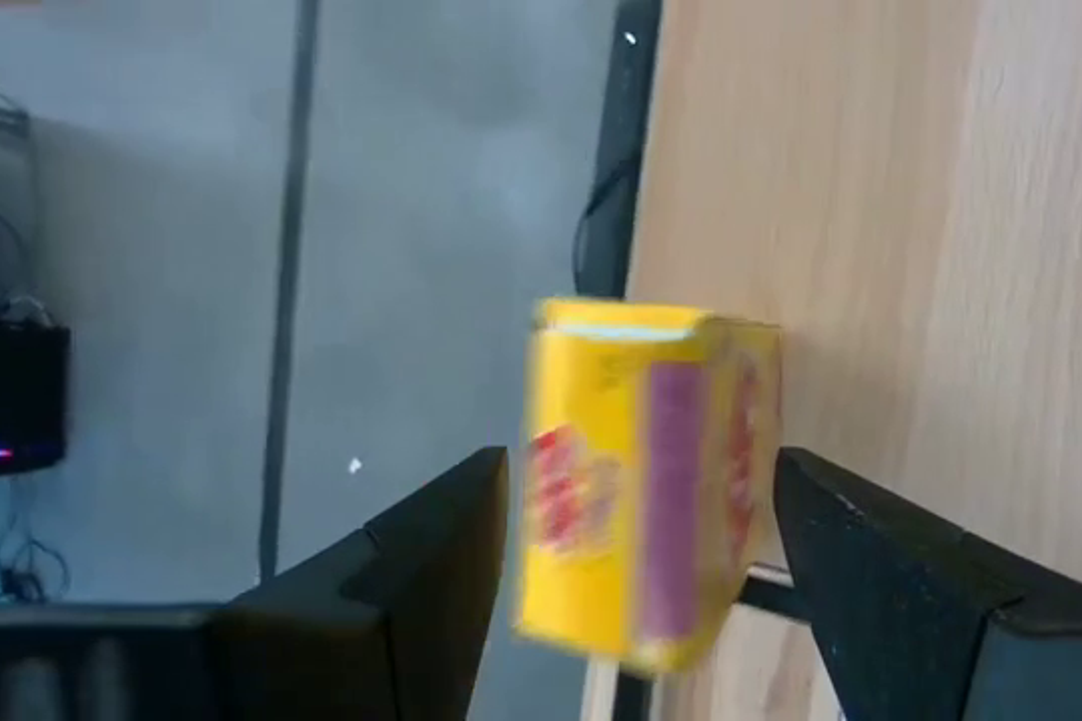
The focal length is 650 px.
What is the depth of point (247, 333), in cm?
178.8
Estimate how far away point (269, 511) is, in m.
1.770
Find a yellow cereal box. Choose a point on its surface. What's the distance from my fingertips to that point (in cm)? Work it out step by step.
Where the fingertips would meet: pixel (651, 479), depth ≈ 11.0 cm
Yellow cereal box: pixel (652, 421), depth ≈ 12.2 cm
Forward = object depth - fingertip depth = 12.2 - 11.0 = 1.2 cm
Right of the fingertips ≈ 0.1 cm
Down from the fingertips ≈ -0.9 cm
Distance = √(forward² + right² + down²) = √(1.2² + 0.1² + (-0.9)²) = 1.5 cm
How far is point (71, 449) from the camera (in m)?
2.127
